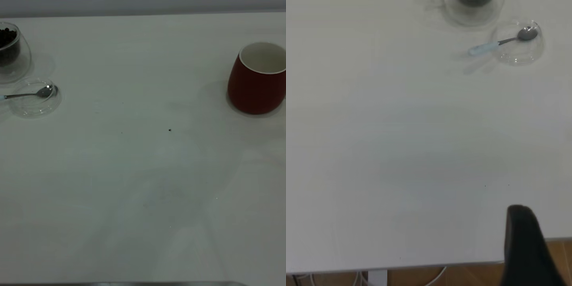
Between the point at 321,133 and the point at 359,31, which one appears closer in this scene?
the point at 321,133

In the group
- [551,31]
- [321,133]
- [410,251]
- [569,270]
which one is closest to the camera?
[410,251]

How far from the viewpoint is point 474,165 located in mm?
495

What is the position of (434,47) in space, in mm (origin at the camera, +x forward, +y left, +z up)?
(586, -8, 152)

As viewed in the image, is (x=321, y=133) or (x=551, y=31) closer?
(x=321, y=133)

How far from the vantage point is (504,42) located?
0.58m

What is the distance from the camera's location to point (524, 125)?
0.52 meters

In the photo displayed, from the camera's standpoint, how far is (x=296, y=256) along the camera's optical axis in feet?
1.49

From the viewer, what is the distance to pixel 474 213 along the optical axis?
0.47m

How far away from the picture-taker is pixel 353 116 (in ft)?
1.75

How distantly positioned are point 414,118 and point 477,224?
177 millimetres

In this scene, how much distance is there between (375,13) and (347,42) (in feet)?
0.24

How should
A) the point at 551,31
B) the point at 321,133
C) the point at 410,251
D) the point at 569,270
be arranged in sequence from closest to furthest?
the point at 410,251 < the point at 321,133 < the point at 551,31 < the point at 569,270

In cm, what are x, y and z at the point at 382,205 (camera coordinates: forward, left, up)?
(47.5, 5.9, -8.1)

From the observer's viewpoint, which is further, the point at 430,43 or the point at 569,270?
the point at 569,270

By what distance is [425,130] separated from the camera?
52.1 cm

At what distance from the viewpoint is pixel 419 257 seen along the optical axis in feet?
1.46

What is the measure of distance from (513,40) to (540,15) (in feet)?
0.23

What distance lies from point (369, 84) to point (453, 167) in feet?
0.60

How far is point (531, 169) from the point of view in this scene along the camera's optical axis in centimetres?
48.9

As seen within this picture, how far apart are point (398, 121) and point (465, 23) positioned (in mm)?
212

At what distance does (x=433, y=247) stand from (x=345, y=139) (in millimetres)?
194

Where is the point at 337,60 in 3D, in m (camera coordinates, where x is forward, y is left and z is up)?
(0.579, 0.141, 0.128)
